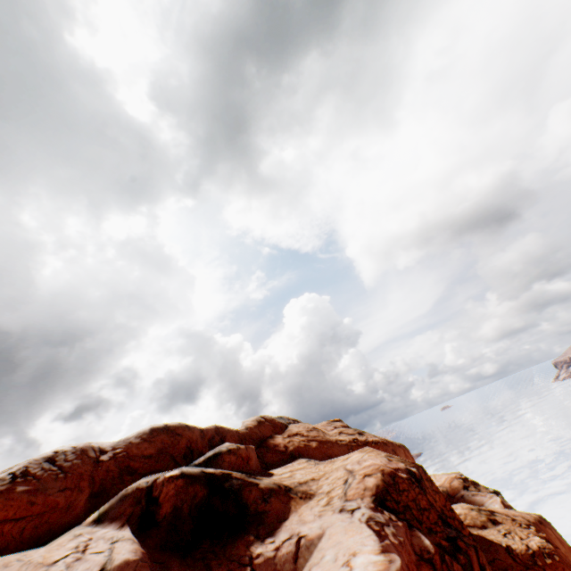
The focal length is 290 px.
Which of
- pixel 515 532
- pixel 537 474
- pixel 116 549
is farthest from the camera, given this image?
pixel 537 474

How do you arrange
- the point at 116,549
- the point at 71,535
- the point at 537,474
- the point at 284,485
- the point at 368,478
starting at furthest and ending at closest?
the point at 537,474
the point at 284,485
the point at 368,478
the point at 71,535
the point at 116,549

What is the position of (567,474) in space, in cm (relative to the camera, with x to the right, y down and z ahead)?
(6404, 4280, 6475)

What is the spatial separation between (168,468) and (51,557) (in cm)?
976

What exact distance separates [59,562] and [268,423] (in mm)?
22614

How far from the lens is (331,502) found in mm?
17203

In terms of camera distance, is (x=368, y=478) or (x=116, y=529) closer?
(x=116, y=529)

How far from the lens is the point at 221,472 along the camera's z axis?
758 inches

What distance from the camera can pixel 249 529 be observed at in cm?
1572

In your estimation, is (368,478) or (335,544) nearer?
(335,544)

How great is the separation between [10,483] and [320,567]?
1886 centimetres

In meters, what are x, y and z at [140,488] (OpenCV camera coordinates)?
(-8.51, 11.92, 16.77)

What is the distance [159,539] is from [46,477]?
30.9 feet

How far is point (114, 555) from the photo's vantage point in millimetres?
12336

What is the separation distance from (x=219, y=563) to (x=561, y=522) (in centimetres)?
6826

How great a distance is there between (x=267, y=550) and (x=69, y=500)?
13.5m

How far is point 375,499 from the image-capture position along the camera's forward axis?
1639 centimetres

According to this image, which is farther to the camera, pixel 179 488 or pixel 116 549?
pixel 179 488

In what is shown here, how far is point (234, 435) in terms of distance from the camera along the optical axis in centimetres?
2780

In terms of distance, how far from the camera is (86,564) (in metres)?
11.9

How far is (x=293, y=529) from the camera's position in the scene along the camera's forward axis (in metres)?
15.4

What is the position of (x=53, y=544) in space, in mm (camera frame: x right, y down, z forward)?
(-11334, 12688, 13977)

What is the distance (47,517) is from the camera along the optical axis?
17.2m
